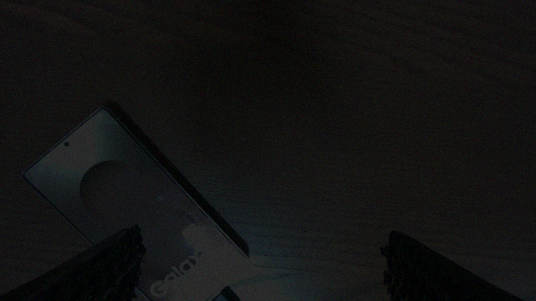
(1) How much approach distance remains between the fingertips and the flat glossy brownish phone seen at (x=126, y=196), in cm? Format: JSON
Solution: {"value_cm": 9.5}
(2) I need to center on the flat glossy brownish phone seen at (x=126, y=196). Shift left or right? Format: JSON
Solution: {"value": "left"}
